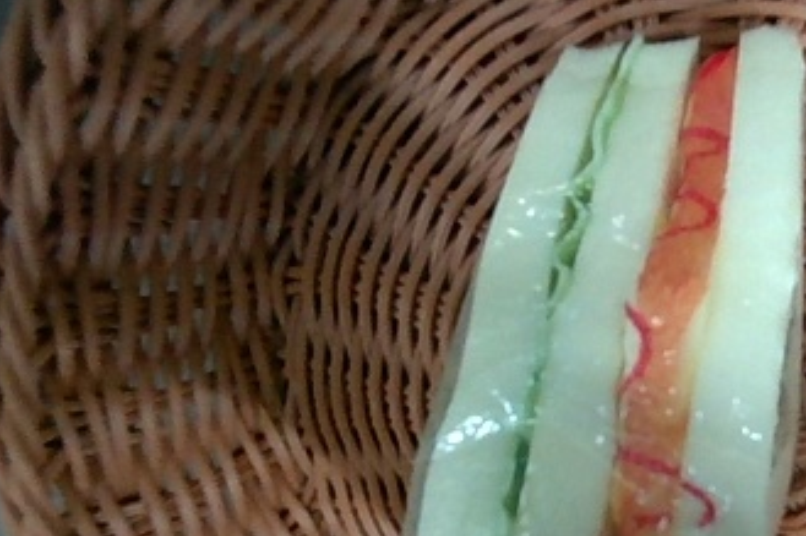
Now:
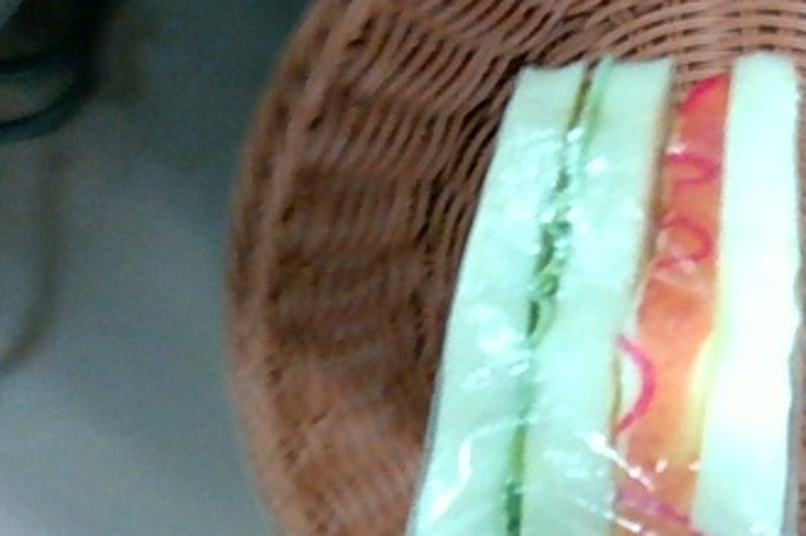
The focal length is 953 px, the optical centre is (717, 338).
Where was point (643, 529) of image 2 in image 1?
moved
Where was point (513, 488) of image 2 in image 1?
moved
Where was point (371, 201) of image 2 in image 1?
[196, 200]
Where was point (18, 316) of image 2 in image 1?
out of view
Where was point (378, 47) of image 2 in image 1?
out of view
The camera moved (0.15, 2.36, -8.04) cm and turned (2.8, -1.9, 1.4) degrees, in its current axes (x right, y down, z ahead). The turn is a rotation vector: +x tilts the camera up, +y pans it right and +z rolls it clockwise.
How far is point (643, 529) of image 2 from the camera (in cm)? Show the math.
In image 1: it moved, so can't triangulate
Estimated depth ~ 12.4 cm
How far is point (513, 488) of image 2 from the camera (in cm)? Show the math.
In image 1: it moved, so can't triangulate
Estimated depth ~ 12.7 cm
